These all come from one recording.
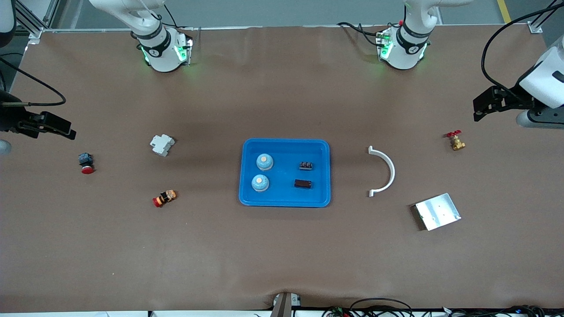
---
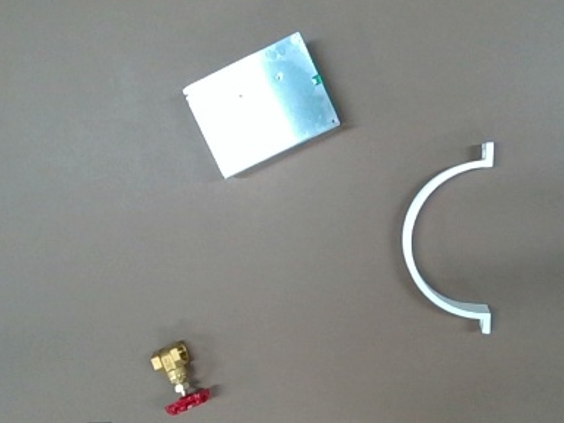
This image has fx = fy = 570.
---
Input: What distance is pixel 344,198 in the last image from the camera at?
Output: About 0.610 meters.
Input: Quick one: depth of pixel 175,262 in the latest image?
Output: About 0.643 meters.
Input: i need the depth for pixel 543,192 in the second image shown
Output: About 0.581 meters.
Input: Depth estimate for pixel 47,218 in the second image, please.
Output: About 0.657 meters.
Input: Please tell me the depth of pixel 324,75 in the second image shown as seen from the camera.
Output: About 0.601 meters.
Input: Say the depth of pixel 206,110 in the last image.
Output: About 0.581 meters.
